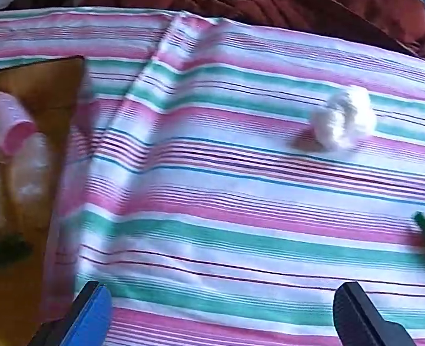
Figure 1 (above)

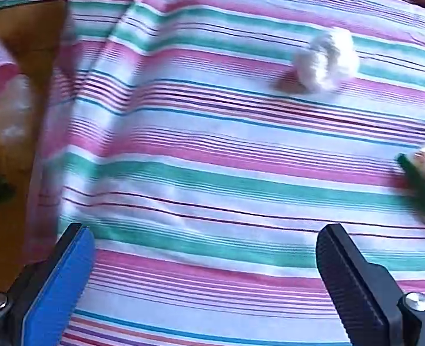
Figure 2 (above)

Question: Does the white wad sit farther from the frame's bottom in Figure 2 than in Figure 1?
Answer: Yes

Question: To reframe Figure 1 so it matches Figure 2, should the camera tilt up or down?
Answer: Down

